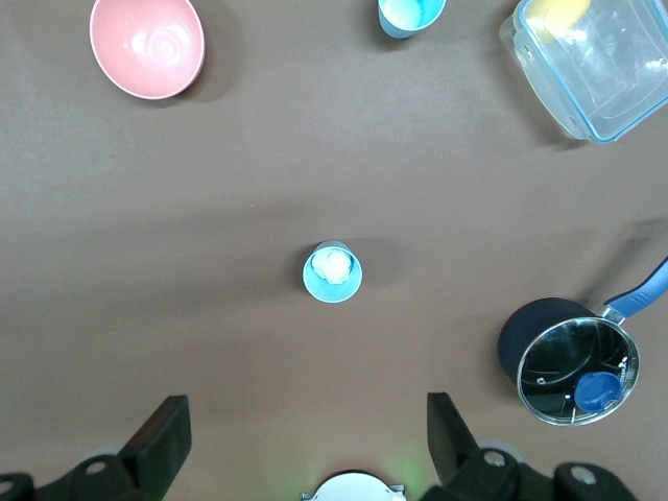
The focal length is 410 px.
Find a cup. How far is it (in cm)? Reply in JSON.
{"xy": [402, 18], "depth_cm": 51.5}
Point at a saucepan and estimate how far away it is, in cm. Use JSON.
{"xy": [569, 357], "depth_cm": 60.6}
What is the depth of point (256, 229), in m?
0.599
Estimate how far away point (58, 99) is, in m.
0.551
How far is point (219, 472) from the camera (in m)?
0.715
